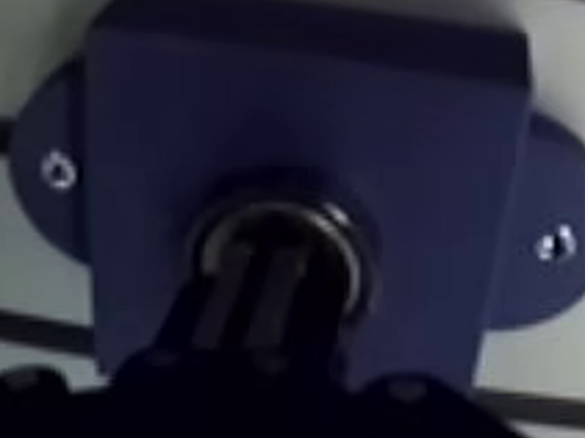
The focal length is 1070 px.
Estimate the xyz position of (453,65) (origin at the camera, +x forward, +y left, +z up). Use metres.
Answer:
(0.173, -0.026, 0.025)

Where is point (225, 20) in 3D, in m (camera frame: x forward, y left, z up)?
(0.180, 0.012, 0.034)

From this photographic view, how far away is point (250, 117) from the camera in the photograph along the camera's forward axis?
178 millimetres

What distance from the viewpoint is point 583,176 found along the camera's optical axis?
19.0 cm

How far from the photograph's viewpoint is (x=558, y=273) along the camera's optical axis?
19.9 cm

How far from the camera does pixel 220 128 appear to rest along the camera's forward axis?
0.589ft

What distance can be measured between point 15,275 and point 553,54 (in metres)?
0.127

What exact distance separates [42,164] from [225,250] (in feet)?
0.165

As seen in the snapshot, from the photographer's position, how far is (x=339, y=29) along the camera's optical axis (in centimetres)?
18.1

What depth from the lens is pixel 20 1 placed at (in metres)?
0.201

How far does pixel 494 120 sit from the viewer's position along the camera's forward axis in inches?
6.71

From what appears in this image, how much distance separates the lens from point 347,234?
6.99 inches

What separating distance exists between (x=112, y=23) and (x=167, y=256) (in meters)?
0.044

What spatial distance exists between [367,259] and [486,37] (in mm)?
44

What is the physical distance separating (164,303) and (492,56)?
76 mm

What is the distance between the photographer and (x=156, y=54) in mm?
175

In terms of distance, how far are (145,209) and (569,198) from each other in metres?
0.078

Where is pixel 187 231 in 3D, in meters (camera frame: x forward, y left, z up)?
(0.188, 0.019, -0.002)
